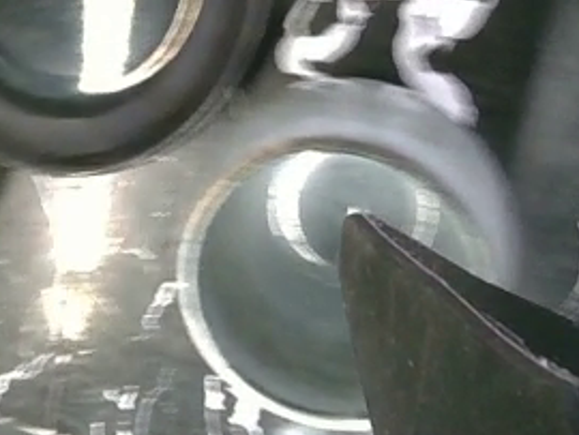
The photo places point (346, 127) at a depth of 22 cm.
The photo places point (369, 170) at a depth of 30 cm.
The photo places point (427, 358) at a depth of 11 cm.
The photo places point (204, 151) at a depth of 31 cm.
The photo places point (181, 163) at a depth of 32 cm.
